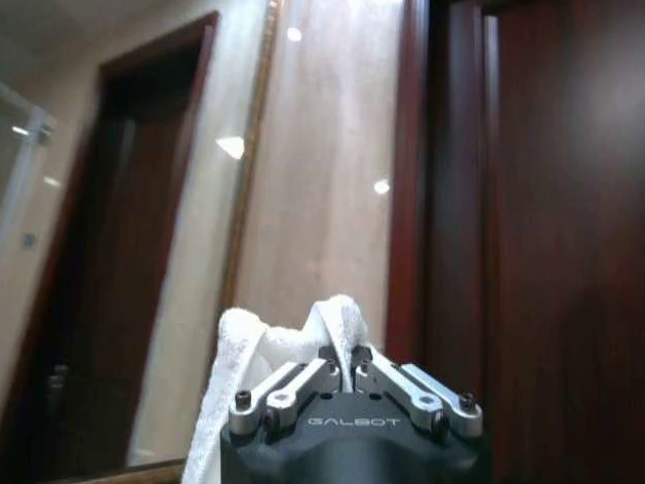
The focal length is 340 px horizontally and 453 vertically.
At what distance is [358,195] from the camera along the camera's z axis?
33.21 inches

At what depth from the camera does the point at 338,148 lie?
0.907 metres

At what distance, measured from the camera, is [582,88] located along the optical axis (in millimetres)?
742

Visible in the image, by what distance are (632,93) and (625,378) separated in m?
0.444

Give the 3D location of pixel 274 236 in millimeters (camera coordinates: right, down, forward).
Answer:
(-133, -12, 932)

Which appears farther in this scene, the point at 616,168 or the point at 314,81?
the point at 314,81

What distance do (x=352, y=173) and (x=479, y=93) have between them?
14.40 inches

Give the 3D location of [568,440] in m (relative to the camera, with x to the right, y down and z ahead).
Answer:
(0.452, 0.273, 0.601)

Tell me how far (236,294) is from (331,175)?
339 mm

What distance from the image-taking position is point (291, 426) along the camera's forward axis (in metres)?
0.118

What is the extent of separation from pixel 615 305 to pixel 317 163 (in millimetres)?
695

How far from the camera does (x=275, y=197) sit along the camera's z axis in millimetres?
964

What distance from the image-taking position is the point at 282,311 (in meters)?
0.858

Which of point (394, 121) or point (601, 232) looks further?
point (394, 121)

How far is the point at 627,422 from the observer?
572 mm

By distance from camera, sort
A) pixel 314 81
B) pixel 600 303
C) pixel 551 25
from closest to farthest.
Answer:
pixel 600 303 → pixel 551 25 → pixel 314 81

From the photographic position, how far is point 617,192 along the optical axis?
2.181 ft
